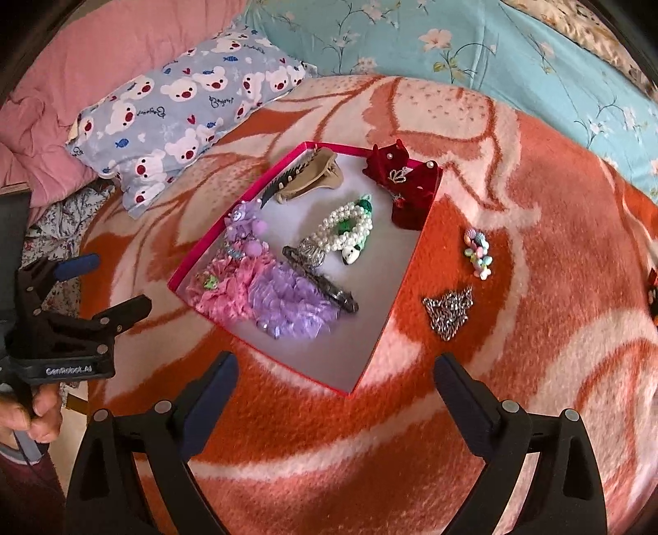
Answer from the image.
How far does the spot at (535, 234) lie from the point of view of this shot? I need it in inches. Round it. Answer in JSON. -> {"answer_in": 10}
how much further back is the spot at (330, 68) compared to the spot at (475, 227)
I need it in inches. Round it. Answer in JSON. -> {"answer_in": 7}
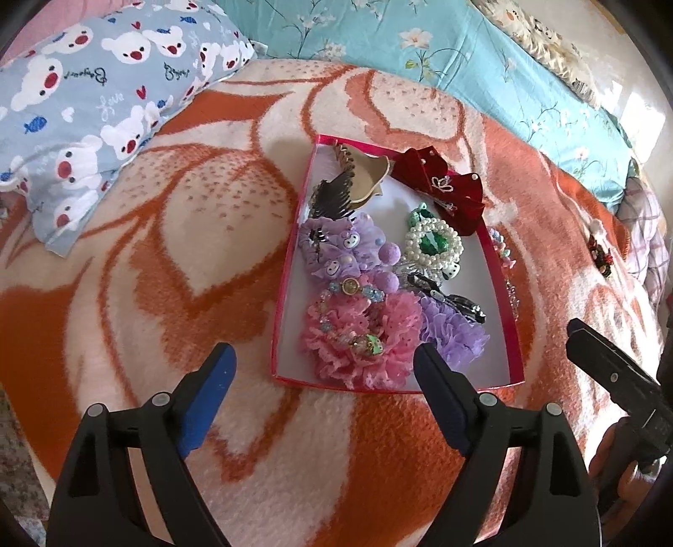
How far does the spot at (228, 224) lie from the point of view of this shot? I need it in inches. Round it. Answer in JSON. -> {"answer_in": 9}
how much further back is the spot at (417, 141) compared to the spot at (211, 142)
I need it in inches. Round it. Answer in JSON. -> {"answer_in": 3}
